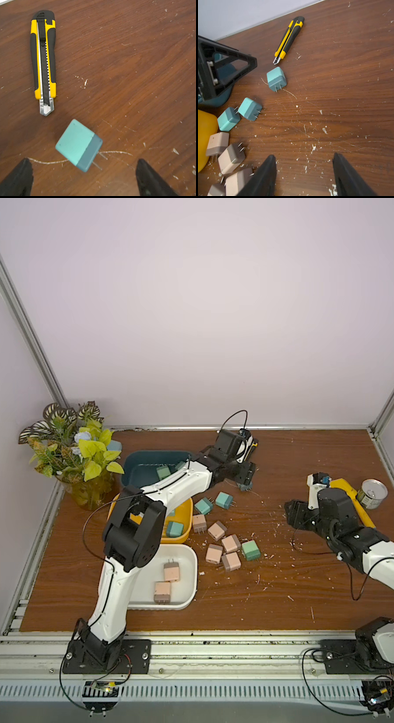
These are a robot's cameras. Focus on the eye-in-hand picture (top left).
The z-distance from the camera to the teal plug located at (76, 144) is 168 millimeters.
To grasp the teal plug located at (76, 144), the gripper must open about 45 millimeters.
